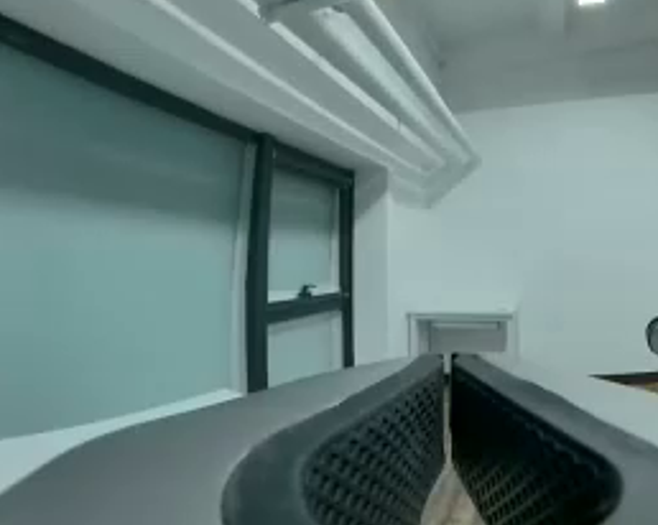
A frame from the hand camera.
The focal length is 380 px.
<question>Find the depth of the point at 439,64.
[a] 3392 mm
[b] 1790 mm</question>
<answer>[a] 3392 mm</answer>
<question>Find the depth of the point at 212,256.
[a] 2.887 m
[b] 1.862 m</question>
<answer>[b] 1.862 m</answer>
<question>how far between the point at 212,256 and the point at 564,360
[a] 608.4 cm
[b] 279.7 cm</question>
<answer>[b] 279.7 cm</answer>
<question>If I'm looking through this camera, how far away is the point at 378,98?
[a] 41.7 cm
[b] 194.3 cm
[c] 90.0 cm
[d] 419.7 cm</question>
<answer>[b] 194.3 cm</answer>
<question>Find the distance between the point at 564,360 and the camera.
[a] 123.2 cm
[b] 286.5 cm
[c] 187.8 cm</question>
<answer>[b] 286.5 cm</answer>
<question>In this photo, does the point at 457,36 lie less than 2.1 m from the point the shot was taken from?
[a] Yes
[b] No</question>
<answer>[b] No</answer>
